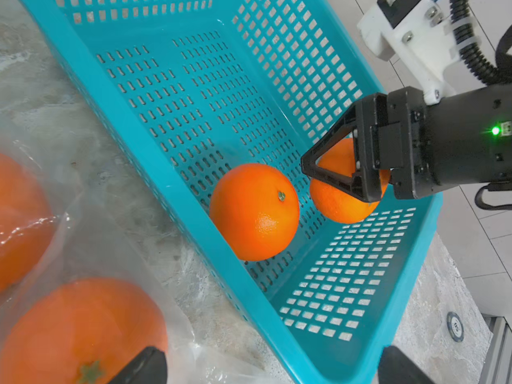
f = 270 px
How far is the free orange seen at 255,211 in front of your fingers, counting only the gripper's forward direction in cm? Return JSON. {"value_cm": 11}
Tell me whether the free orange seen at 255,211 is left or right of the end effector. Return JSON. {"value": "left"}
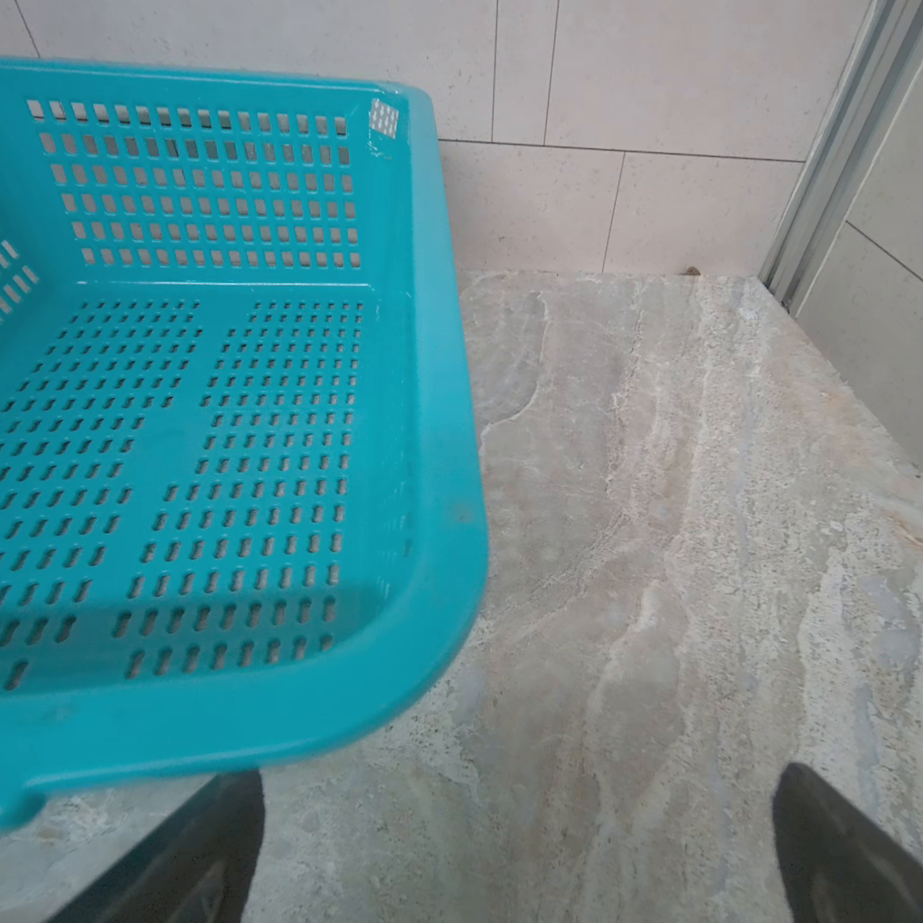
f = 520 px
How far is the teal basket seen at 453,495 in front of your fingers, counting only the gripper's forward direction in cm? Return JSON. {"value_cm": 4}
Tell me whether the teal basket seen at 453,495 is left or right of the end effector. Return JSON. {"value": "left"}
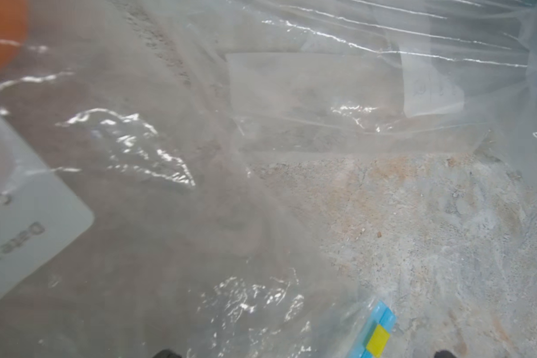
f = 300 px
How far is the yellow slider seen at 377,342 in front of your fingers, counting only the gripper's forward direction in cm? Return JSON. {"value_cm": 5}
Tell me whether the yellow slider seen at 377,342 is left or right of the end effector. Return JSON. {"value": "right"}
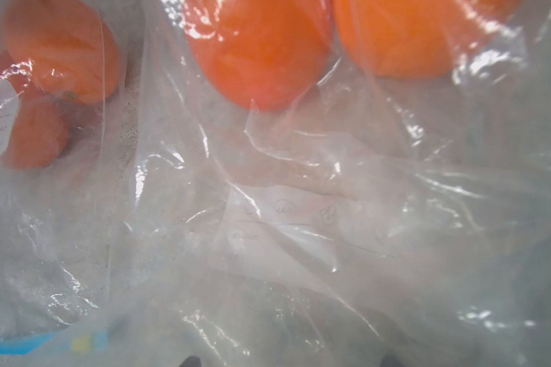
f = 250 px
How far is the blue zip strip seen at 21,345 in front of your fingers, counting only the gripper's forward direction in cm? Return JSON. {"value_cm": 7}
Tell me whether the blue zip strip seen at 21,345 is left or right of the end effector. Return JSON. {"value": "left"}
